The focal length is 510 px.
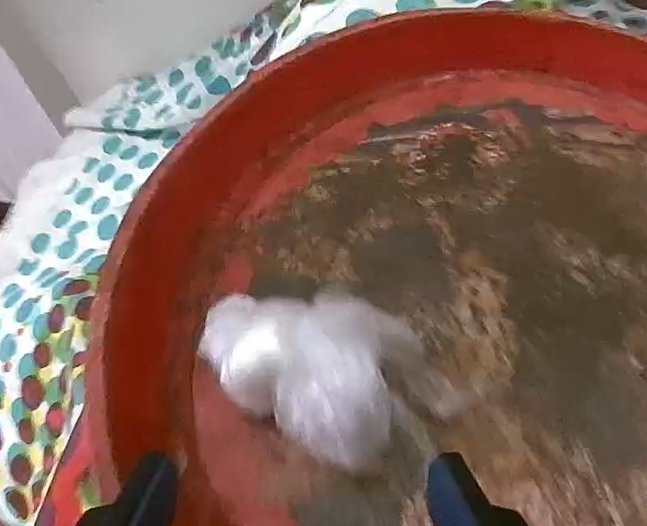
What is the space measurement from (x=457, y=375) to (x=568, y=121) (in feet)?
0.495

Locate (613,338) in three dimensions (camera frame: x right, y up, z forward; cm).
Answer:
(10.9, -2.5, 16.7)

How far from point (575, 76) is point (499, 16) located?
0.054 metres

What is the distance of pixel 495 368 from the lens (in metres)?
0.170

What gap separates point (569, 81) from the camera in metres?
0.247

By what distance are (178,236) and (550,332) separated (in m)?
0.152

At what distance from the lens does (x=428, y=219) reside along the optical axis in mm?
212

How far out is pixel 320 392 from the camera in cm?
13.7

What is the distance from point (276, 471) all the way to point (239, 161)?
140 mm

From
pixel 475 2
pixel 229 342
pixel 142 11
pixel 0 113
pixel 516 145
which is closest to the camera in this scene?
pixel 229 342

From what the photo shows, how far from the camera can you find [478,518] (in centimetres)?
8.2

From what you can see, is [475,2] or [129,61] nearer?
[475,2]

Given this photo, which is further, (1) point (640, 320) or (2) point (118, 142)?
(2) point (118, 142)

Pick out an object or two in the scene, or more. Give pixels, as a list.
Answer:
- crumpled clear plastic bag (310,381)

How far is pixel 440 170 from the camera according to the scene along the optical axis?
227 millimetres

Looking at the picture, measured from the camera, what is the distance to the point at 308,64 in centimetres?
23.7

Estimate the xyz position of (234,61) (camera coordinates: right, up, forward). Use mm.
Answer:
(-78, 184, 432)

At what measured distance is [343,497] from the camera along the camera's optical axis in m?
0.154
